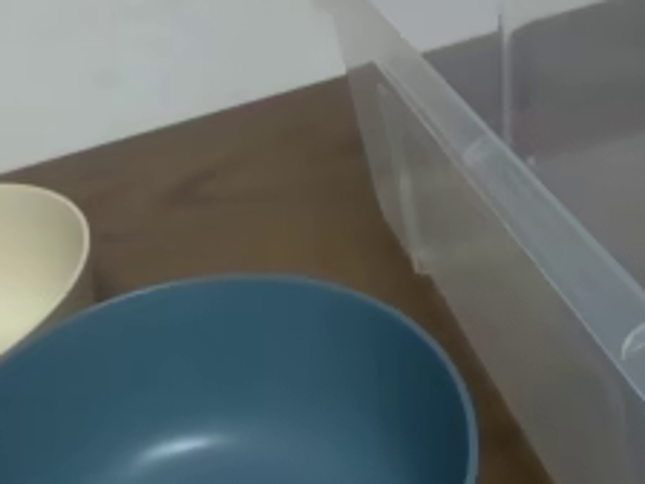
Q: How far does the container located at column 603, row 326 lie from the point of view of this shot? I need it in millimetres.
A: 181 millimetres
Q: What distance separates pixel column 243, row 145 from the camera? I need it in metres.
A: 0.571 metres
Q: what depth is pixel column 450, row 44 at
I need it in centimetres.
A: 45.9 centimetres
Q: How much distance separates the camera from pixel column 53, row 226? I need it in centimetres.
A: 40.6 centimetres
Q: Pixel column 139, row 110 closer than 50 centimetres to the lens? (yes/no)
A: No
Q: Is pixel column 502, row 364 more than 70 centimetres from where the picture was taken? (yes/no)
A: No
